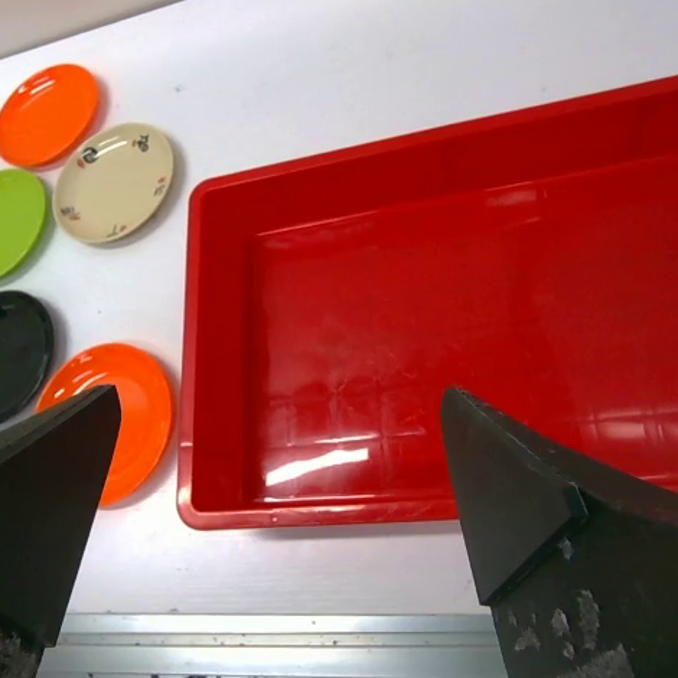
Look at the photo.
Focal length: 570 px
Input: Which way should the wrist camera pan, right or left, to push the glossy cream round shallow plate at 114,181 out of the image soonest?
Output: right
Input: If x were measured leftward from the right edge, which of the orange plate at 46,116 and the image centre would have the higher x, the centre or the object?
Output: the object
